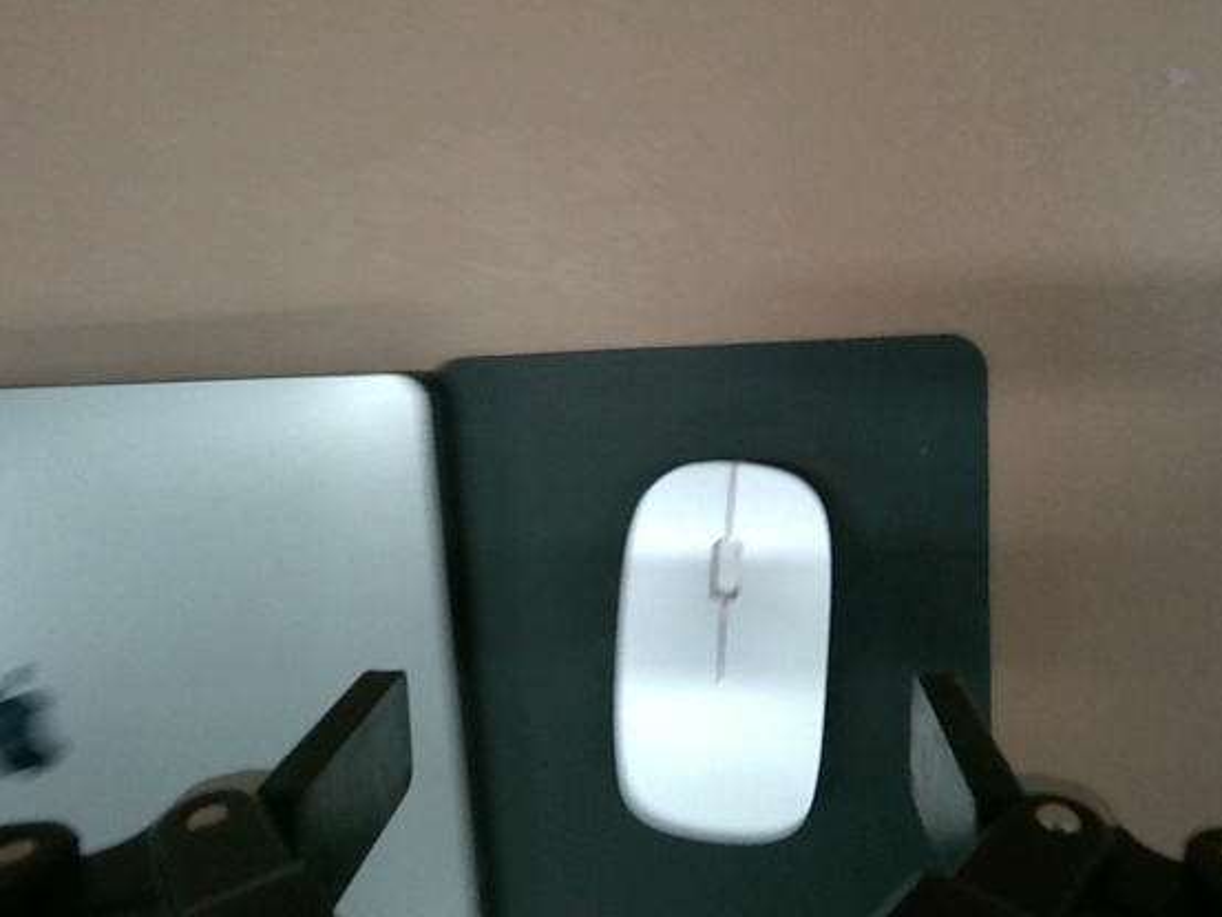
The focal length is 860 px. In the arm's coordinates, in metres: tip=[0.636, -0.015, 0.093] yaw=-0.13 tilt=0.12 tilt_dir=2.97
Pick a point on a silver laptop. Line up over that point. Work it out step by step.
Silver laptop: at (224, 546)
Spot straight below the gripper: (709, 594)
Error right in the image ~ -0.151 m
Error up in the image ~ 0.011 m
Image right, in the arm's axes = (cos(yaw), sin(yaw)) = (cos(-0.13), sin(-0.13)) = (0.992, -0.130)
Image up, in the arm's axes = (-sin(yaw), cos(yaw)) = (0.130, 0.992)
Move = error right * image right + error up * image up = -0.151 * (0.992, -0.130) + 0.011 * (0.130, 0.992) = (-0.148, 0.031) m
New position = tip + move = (0.636, -0.015) + (-0.148, 0.031) = (0.488, 0.016) m
Length of the move = sqrt((-0.148)**2 + 0.031**2) = 0.151 m
Lined up already (within 0.02 m)? 0.151 >= 0.02, so no
